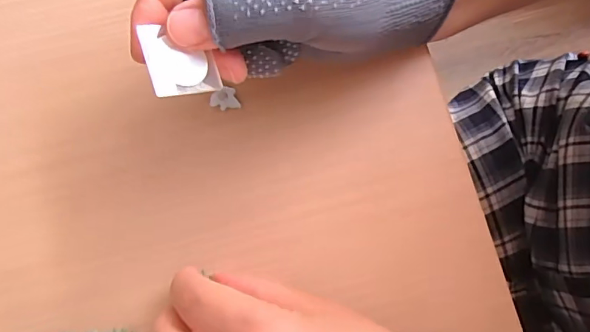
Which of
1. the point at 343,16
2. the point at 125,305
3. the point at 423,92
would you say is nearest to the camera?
the point at 343,16

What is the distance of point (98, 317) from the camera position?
23.7cm

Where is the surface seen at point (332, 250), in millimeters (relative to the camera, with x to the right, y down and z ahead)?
(20, 46, 247)

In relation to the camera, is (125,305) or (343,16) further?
(125,305)

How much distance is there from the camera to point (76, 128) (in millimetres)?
255

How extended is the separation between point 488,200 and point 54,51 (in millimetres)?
365

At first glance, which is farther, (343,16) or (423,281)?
(423,281)

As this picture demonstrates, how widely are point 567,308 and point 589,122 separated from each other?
0.484 feet

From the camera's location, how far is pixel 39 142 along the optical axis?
0.25m

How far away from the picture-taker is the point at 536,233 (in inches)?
15.56

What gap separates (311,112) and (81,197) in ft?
0.44

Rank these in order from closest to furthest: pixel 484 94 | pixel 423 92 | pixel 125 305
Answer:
1. pixel 125 305
2. pixel 423 92
3. pixel 484 94

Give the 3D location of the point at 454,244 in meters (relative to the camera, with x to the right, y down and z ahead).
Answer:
(0.087, 0.043, 0.249)

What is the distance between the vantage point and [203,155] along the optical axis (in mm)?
257

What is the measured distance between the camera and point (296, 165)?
0.839 feet

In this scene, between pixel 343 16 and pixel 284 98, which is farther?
pixel 284 98

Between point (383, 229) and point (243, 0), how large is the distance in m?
0.14

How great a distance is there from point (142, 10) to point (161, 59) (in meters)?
0.02

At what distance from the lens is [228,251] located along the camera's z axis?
0.24 m

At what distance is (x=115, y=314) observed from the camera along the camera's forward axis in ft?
0.78

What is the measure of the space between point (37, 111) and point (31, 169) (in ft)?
0.11

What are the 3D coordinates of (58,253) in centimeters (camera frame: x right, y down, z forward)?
(-12.5, 4.6, 24.2)

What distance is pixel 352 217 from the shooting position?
9.86 inches
